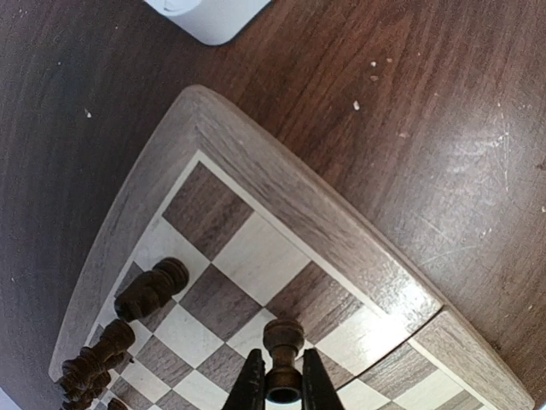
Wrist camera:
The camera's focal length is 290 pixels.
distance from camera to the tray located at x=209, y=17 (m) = 0.092
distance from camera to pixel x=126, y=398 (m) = 0.158
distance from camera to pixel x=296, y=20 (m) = 0.114
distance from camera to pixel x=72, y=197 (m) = 0.155
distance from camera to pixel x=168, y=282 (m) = 0.107
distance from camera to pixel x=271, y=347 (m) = 0.103
